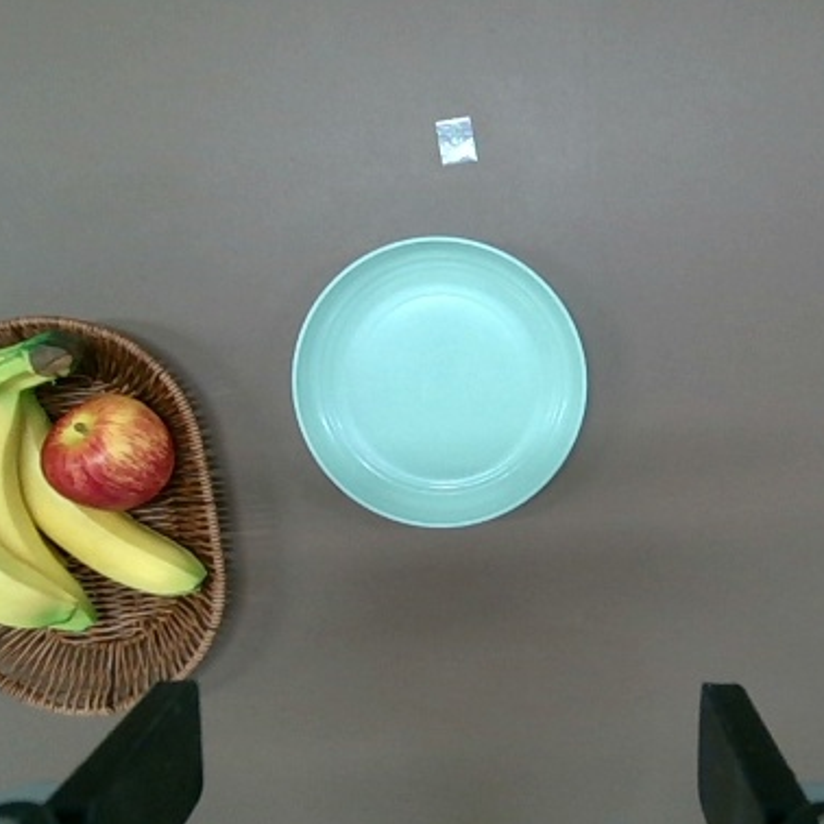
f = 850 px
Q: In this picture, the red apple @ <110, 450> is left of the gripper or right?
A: left
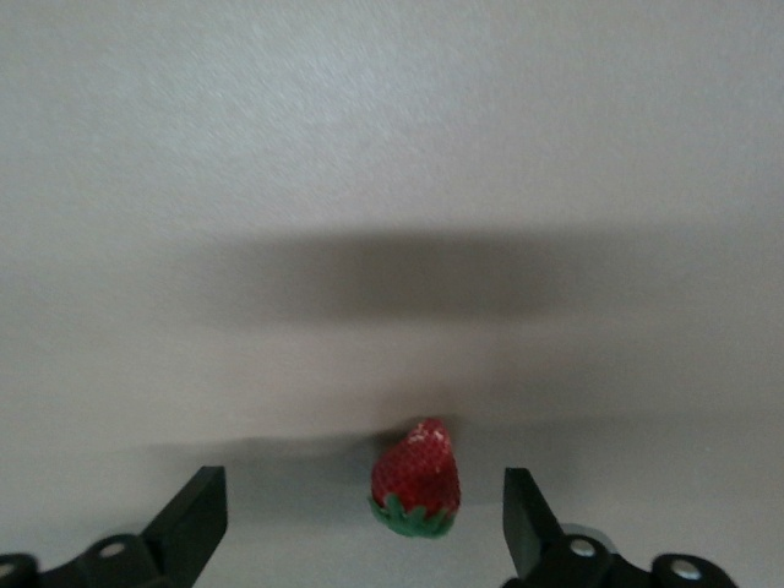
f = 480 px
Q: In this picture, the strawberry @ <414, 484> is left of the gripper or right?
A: right
